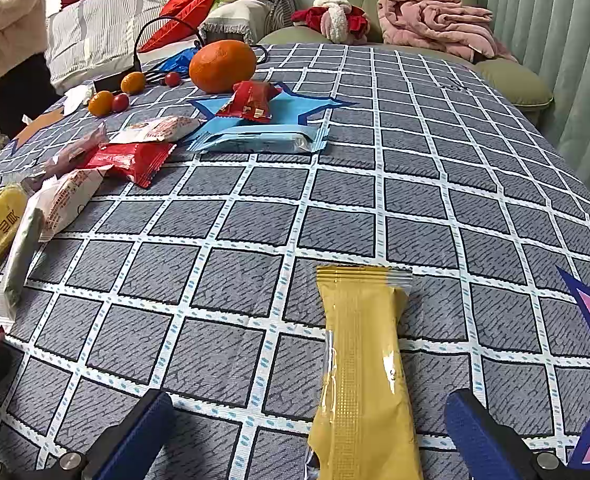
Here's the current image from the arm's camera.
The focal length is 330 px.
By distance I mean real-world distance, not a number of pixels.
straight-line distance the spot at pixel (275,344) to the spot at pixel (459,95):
14 in
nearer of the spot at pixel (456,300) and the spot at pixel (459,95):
the spot at pixel (456,300)
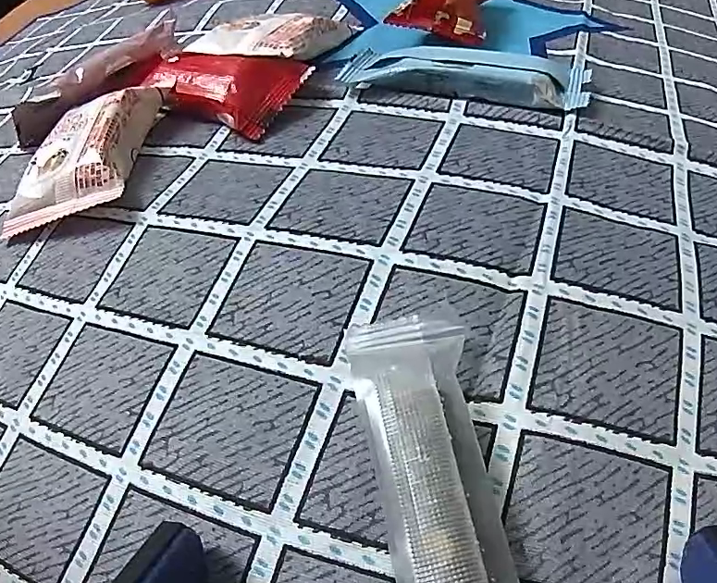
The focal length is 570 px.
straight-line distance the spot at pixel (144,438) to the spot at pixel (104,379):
1 in
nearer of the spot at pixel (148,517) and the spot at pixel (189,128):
the spot at pixel (148,517)
